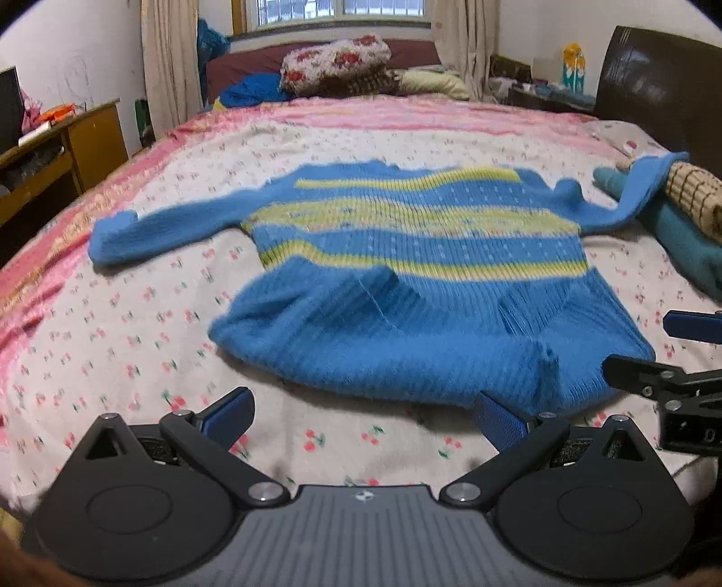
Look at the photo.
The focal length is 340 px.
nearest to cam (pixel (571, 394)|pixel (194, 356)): Pixel (571, 394).
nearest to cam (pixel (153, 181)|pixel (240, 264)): Pixel (240, 264).
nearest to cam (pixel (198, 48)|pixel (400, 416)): Pixel (400, 416).
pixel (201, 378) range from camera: 0.22 m.
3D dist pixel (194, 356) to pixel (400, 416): 0.16 m.
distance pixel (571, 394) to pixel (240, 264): 0.29 m.
